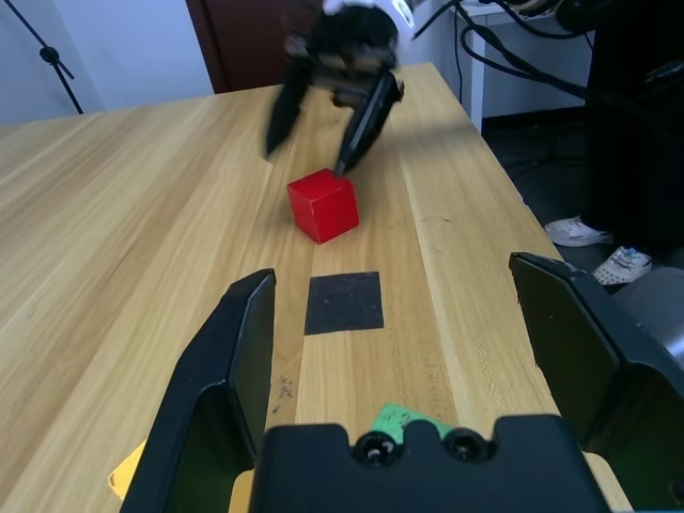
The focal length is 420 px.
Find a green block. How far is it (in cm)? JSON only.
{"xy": [395, 417], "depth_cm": 16.2}
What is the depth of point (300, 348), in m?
0.25
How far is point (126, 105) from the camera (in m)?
2.01
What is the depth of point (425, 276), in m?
0.28
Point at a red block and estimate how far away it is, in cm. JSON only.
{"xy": [322, 198], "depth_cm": 31.1}
